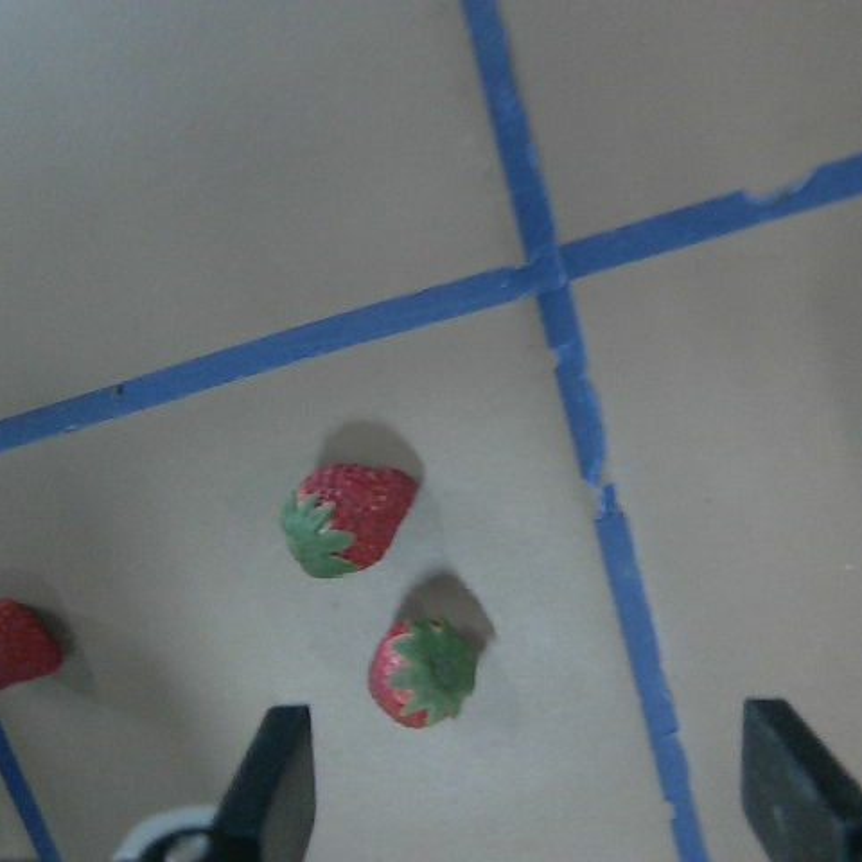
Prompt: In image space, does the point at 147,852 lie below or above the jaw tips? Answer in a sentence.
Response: The point at 147,852 appears below the jaw tips in the 2D image.

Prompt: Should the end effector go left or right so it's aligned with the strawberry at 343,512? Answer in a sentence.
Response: Relative to the end effector, the strawberry at 343,512 falls on the left.

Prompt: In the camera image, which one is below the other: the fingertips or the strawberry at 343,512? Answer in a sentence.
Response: In the camera image, the fingertips are below the strawberry at 343,512.

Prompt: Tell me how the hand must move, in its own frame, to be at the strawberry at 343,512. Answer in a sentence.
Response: The TCP reaches the strawberry at 343,512 after a tool-frame translation of 4.6 centimetres to the left, 2.8 centimetres up and 7.6 centimetres forward.

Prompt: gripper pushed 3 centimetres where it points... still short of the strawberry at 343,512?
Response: Yep

